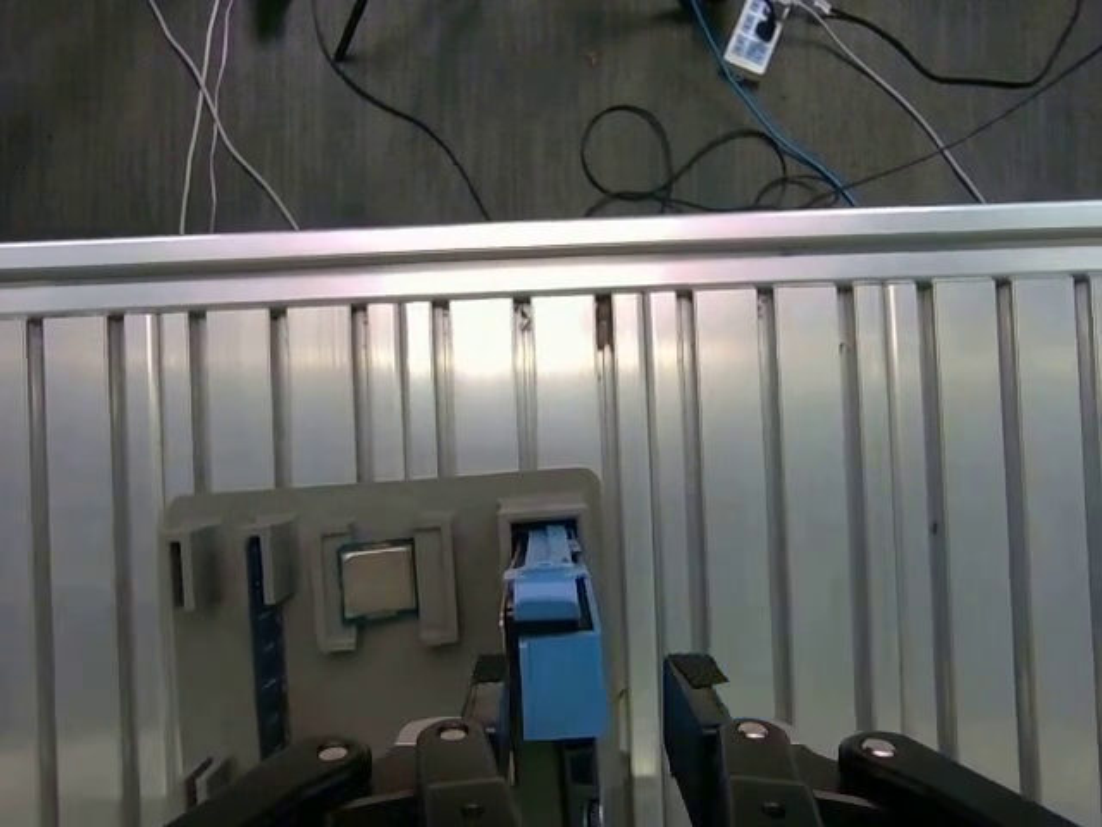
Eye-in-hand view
**For a person standing opposite the camera and facing it, which side of the disk seen at (555, 643) is the processor chip seen at (376, 581) on from their point of view, left or right?
(A) right
(B) left**
(A)

**A person stands opposite the camera, facing it. Is 'reach left from the disk seen at (555, 643)' the right advice for getting the processor chip seen at (376, 581)?
(A) no
(B) yes**
(A)

**If they were exactly equal in size, which would fill less of the frame: the disk seen at (555, 643) or the processor chip seen at (376, 581)?
(A) the disk
(B) the processor chip**
(B)

**Which way should the gripper drift, left or right, to steer clear of the grey holder seen at (216, 681)?
(A) right
(B) left**
(A)

